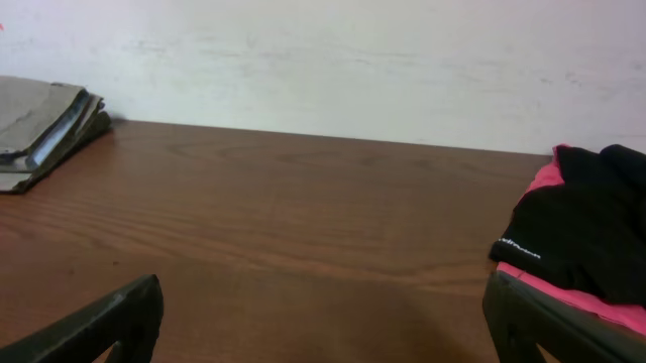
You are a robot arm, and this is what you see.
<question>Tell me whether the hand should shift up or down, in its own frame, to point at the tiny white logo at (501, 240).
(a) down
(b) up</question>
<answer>a</answer>
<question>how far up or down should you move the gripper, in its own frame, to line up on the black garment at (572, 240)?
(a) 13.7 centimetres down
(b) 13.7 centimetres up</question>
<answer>a</answer>
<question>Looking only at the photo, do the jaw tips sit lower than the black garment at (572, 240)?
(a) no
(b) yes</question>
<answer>b</answer>
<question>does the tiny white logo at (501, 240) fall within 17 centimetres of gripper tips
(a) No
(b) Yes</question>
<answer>a</answer>
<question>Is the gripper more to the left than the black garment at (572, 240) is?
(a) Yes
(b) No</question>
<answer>a</answer>
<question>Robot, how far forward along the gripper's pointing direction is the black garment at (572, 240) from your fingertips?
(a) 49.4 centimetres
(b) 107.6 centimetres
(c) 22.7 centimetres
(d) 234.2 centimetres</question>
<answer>c</answer>
